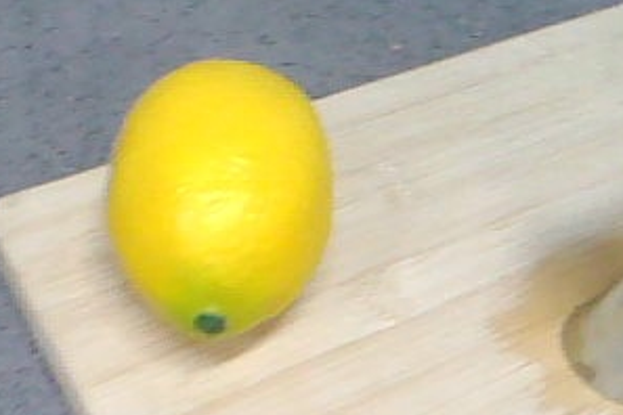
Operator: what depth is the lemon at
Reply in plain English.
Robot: Estimated at 0.27 m.
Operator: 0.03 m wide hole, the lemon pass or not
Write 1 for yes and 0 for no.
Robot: 0
